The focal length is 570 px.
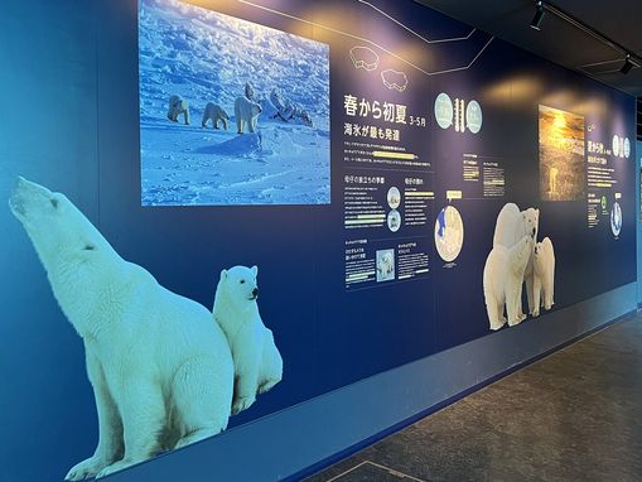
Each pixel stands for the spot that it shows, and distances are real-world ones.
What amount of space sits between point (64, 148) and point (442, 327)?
10.1 feet

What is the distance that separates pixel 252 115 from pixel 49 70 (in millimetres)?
1032

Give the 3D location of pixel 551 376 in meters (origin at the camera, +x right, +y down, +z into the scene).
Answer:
(2.06, 1.21, 5.18)

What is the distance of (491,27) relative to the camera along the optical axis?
471 cm

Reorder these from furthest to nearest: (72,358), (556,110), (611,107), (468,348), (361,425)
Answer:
(611,107)
(556,110)
(468,348)
(361,425)
(72,358)

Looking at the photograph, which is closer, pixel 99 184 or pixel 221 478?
pixel 99 184

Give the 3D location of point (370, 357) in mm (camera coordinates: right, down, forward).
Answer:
(318, 756, 3722)

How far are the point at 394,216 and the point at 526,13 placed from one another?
198 centimetres

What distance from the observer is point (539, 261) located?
222 inches

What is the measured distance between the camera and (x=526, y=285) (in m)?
5.43

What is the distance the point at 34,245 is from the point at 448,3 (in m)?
3.30

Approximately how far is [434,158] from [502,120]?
123 centimetres

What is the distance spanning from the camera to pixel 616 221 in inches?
291

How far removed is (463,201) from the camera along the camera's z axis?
15.1ft

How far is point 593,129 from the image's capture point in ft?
22.4

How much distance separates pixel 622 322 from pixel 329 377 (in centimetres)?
552

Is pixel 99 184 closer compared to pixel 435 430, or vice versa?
pixel 99 184

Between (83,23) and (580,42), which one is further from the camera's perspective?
(580,42)

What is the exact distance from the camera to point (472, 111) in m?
4.72

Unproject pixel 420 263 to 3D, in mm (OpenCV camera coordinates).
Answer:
(716, 159, 4149)

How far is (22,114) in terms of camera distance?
2099mm

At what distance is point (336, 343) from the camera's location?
347 cm

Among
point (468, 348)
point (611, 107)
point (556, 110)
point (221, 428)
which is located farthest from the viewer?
point (611, 107)
